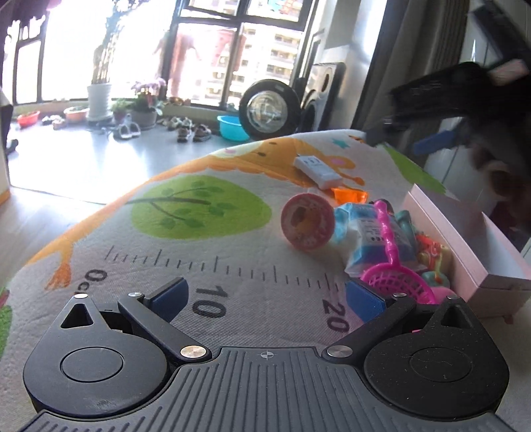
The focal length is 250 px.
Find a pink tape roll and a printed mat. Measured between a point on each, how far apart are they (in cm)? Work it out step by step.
Pink tape roll: pixel (307, 221), depth ≈ 23.9 cm
Printed mat: pixel (206, 299), depth ≈ 17.0 cm
Offset in the image plane ≈ 10.0 cm
Depth offset = 23.9 - 17.0 = 6.9 cm
Straight-line distance = √(offset in the image plane² + depth offset²) = √(10.0² + 6.9²) = 12.1 cm
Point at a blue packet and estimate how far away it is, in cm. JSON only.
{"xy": [375, 233], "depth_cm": 22.7}
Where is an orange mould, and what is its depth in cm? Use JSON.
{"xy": [350, 194], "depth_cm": 33.5}
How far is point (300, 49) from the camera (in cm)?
199.4
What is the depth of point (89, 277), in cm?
16.2
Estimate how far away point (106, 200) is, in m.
1.068
